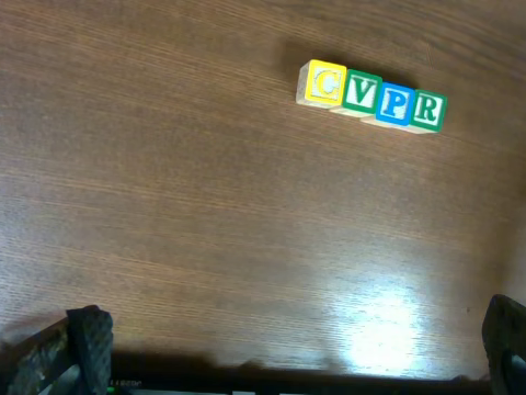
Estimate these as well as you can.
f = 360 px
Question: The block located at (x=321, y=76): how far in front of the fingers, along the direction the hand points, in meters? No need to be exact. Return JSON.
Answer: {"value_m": 0.21}

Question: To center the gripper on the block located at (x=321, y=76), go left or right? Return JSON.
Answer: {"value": "right"}

